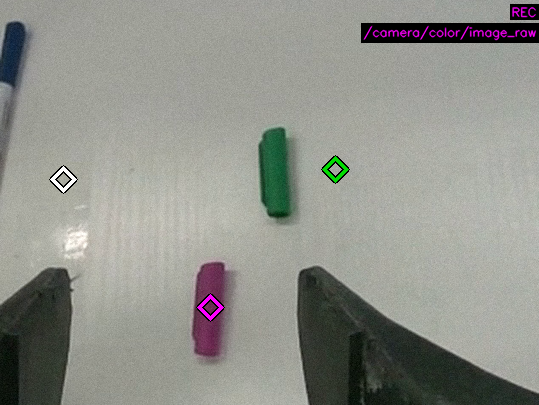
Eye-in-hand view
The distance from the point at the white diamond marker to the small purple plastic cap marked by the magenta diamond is 11.9cm.
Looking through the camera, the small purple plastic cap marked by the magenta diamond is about 30.0cm away.
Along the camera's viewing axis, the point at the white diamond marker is 35.7cm out.
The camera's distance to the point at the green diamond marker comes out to 31.3cm.
